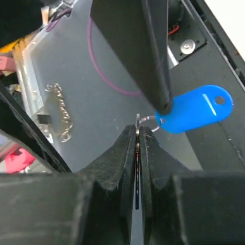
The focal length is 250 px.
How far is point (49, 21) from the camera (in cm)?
76.5
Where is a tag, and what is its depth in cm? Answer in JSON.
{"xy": [197, 110], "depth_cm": 14.3}
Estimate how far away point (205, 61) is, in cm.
47.6
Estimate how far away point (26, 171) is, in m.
0.717
